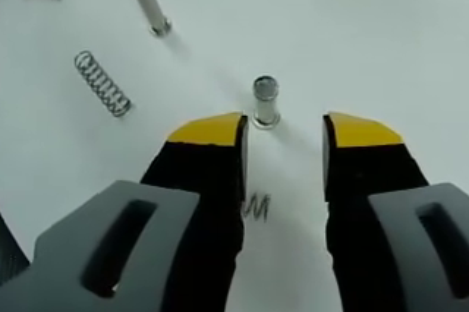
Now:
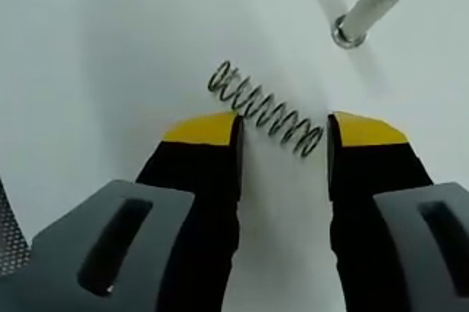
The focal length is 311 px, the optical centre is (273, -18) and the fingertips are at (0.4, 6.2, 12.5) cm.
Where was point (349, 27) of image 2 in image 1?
[262, 115]
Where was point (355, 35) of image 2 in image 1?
[271, 117]
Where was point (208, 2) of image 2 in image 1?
[154, 129]
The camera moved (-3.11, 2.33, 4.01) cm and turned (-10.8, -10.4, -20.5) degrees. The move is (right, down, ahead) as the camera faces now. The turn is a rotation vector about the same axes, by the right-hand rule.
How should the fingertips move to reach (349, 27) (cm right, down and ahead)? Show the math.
Same point in image 1: (262, 115)
Lens distortion: too large to triangulate
Estimated depth ≈ 13.5 cm
Right of the camera = (x − centre x) × depth / focal length = (349 − 273) × 13.5 / 311 = 3.3 cm
Down from the camera = (y − centre y) × depth / focal length = (27 − (-18)) × 13.5 / 311 = 2.0 cm
Offset = (right, down, depth) − fingertips = (3.3, 2.0, 13.5) − (0.4, 6.2, 12.5) = (2.9, -4.2, 1.0) cm
Would the fingertips close on that exact spot? no
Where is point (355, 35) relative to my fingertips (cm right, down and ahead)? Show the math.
Same point in image 1: (271, 117)
Lens distortion: too large to triangulate
Estimated depth ≈ 13.7 cm
Right of the camera = (x − centre x) × depth / focal length = (355 − 273) × 13.7 / 311 = 3.6 cm
Down from the camera = (y − centre y) × depth / focal length = (35 − (-18)) × 13.7 / 311 = 2.3 cm
Offset = (right, down, depth) − fingertips = (3.6, 2.3, 13.7) − (0.4, 6.2, 12.5) = (3.2, -3.9, 1.2) cm
Would the fingertips close on that exact spot? no
